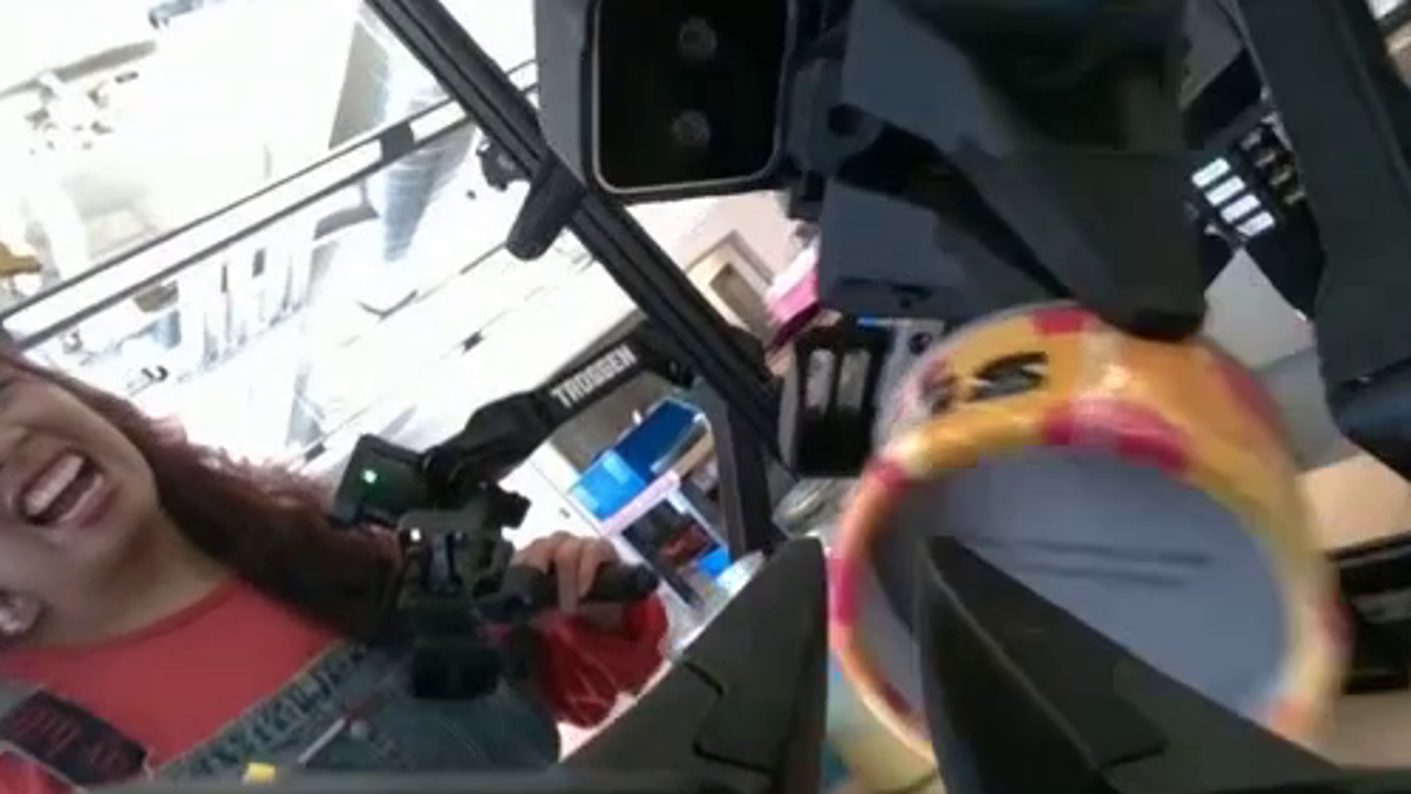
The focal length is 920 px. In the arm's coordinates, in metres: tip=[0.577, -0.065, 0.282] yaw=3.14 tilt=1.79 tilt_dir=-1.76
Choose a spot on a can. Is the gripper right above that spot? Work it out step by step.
Can: at (1095, 503)
Spot straight below the gripper: (887, 581)
Error right in the image ≈ 0.025 m
Error up in the image ≈ 0.004 m
Image right, in the arm's axes = (cos(yaw), sin(yaw)) = (cos(3.14), sin(3.14)) = (-1.000, 0.002)
Image up, in the arm's axes = (-sin(yaw), cos(yaw)) = (-0.002, -1.000)
Move = error right * image right + error up * image up = 0.025 * (-1.000, 0.002) + 0.004 * (-0.002, -1.000) = (-0.025, -0.004) m
Target = tip + move = (0.577, -0.065) + (-0.025, -0.004) = (0.552, -0.069) m
Length of the move = sqrt((-0.025)^2 + (-0.004)^2) = 0.025 m
Lined up (within 0.02 m)? 0.025 >= 0.02, so no
